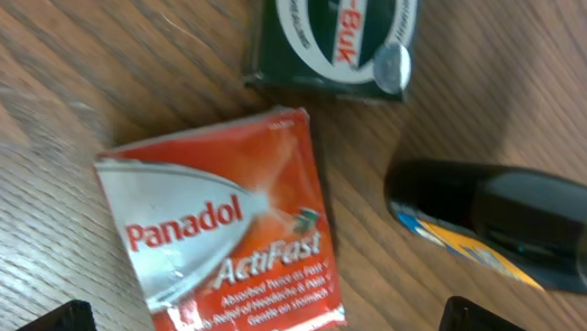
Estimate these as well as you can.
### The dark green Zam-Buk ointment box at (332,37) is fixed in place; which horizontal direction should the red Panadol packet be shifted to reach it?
right

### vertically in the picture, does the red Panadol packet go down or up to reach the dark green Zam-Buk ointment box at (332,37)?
up

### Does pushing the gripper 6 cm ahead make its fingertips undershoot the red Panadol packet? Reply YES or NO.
NO

